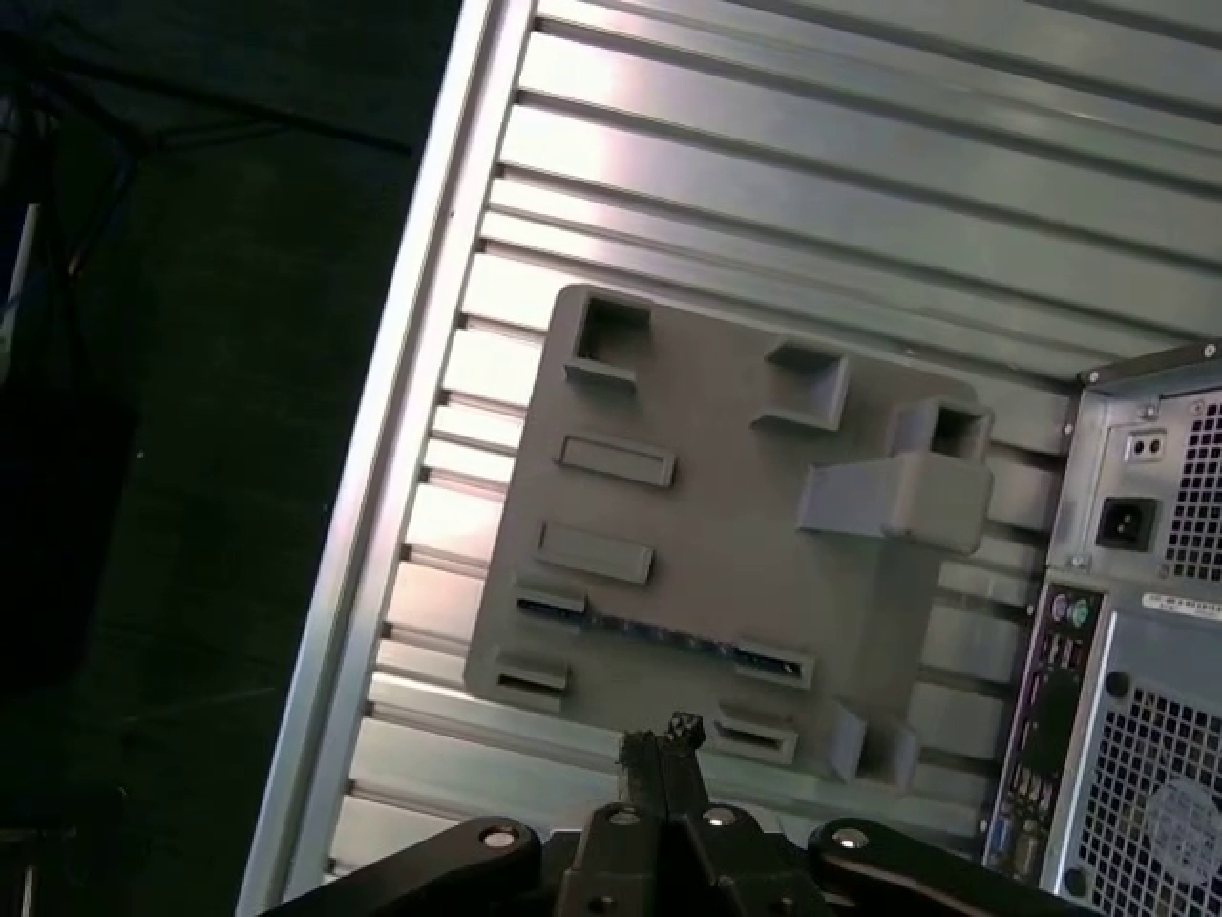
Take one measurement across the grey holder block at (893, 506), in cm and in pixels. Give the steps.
Actual size: about 2.7 cm
Edge pixels: (889, 537), (902, 454)
Size in the image = sqrt((902 - 889)^2 + (537 - 454)^2) = 84 px
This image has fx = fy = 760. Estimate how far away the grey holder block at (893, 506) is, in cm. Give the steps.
Distance = focal length * actual size / size in the image = 760 * 2.7 / 84 = 24.4 cm
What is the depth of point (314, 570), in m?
1.197
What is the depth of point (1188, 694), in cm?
27.1
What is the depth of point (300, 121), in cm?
114.2
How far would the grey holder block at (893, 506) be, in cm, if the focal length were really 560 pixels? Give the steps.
Distance = focal length * actual size / size in the image = 560 * 2.7 / 84 = 18.0 cm
